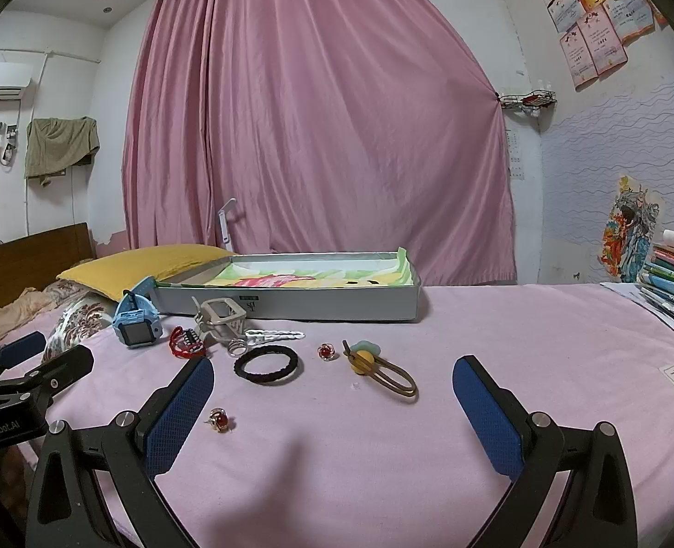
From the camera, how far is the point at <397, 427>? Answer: 15 centimeters
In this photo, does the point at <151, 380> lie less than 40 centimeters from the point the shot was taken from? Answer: yes
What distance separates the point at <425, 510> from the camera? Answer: 9 centimeters
